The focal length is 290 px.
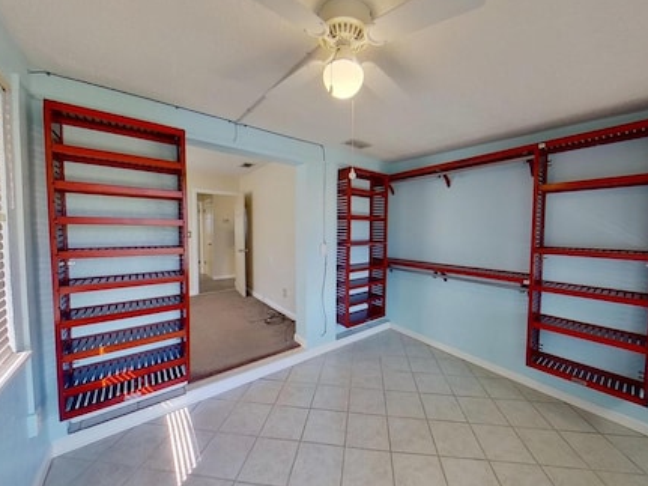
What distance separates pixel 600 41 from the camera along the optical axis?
1160 mm

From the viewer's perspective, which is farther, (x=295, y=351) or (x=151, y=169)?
(x=295, y=351)

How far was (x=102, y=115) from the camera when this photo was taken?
172 centimetres

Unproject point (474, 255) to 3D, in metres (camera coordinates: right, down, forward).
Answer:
(1.54, 0.12, 2.82)

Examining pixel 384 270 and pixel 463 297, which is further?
pixel 384 270

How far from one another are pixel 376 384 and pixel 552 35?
2554 millimetres

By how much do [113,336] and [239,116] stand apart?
178 cm

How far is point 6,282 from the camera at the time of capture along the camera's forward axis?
54.2 inches

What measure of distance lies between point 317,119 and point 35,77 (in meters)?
1.65

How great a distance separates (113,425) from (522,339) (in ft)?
10.5

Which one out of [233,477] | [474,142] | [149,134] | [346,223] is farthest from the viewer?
[346,223]

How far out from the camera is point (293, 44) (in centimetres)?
130

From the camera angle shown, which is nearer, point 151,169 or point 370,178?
point 151,169

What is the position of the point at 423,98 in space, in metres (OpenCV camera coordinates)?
(0.64, -0.92, 1.78)

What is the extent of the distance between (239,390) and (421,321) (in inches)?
81.5

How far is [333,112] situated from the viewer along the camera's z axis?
209cm

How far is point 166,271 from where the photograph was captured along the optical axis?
216 centimetres

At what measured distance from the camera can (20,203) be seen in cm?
146

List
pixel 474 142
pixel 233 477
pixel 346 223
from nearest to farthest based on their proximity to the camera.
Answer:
pixel 233 477
pixel 474 142
pixel 346 223

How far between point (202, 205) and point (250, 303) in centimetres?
349

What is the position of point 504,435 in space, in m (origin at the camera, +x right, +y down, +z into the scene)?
(1.22, 1.29, 1.87)

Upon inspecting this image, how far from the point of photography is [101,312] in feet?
6.18

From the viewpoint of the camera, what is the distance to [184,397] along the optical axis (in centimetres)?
225
